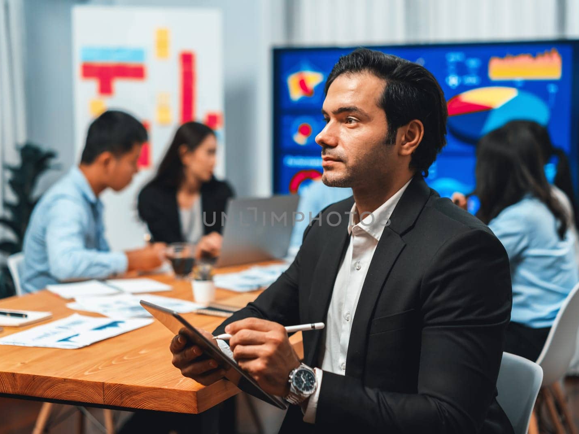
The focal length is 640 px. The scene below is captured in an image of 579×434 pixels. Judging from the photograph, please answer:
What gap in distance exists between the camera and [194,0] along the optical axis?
15.9 ft

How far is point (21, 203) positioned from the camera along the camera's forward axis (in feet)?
13.4

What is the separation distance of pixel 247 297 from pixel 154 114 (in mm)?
2407

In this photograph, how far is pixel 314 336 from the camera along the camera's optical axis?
1.43m

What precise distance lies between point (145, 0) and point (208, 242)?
2.88 meters

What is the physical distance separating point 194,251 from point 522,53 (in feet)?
7.49

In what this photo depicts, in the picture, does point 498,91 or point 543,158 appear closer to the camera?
point 543,158

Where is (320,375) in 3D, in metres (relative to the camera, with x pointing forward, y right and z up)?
(1.14, 0.06, -0.29)

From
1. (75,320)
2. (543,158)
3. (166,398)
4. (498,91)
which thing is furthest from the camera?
(498,91)

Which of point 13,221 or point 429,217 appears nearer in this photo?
point 429,217

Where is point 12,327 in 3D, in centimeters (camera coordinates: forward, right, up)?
(175, -76, -30)

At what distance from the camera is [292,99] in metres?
4.23

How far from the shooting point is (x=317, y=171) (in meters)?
4.20

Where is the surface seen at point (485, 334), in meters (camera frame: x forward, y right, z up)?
(1.13, 0.35, -0.21)

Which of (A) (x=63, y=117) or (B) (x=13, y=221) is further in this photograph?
(A) (x=63, y=117)

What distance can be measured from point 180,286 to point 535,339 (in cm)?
133

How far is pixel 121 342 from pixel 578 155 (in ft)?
9.60

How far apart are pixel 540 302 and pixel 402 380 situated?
1404 millimetres

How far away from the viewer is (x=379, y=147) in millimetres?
1319

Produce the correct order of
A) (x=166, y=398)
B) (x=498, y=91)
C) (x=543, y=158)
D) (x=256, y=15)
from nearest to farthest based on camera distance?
(x=166, y=398), (x=543, y=158), (x=498, y=91), (x=256, y=15)

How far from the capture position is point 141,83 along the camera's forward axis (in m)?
4.17

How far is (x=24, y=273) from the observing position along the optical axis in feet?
8.45

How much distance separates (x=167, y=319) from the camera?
1.19 metres
